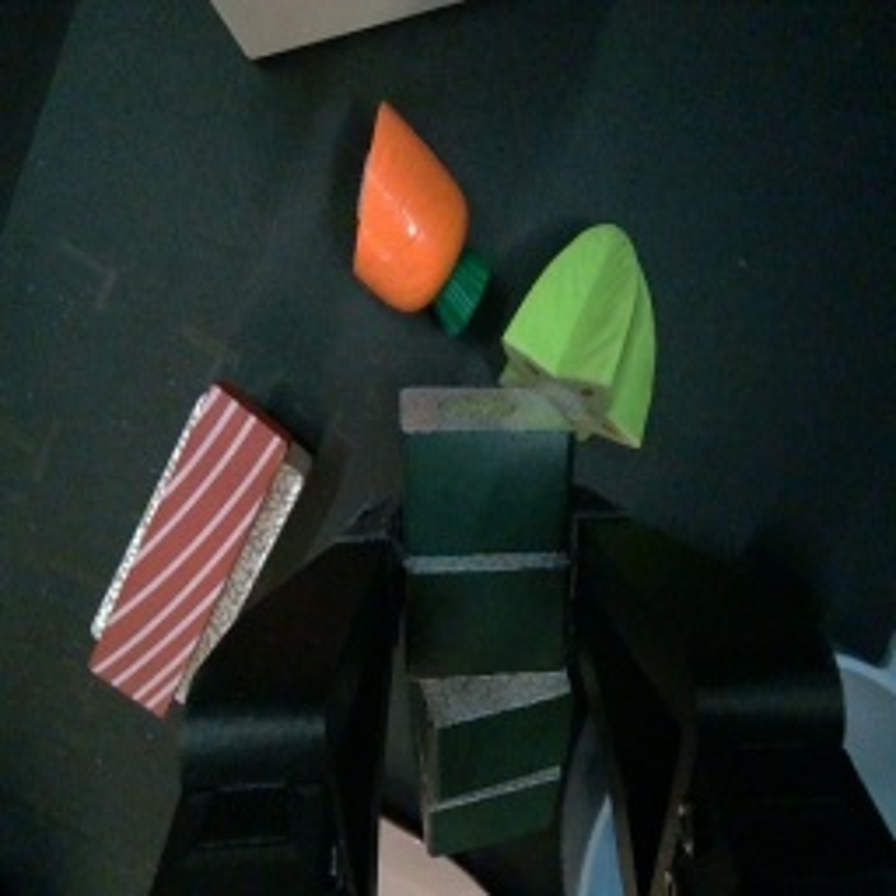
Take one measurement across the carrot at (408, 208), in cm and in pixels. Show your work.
Physical size ≈ 3.4 cm
Edge pixels: (358, 204), (466, 213)
Size in pixels = sqrt((466 - 358)^2 + (213 - 204)^2) = 108 px
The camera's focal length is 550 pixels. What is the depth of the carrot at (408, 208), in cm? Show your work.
Distance from the camera = focal length * physical size / size in pixels = 550 * 3.4 / 108 = 17.3 cm
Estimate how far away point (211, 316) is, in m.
0.189
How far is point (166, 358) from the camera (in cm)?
19.0
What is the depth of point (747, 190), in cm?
19.9
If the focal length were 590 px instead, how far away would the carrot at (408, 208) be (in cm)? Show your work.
Distance from the camera = focal length * physical size / size in pixels = 590 * 3.4 / 108 = 18.6 cm
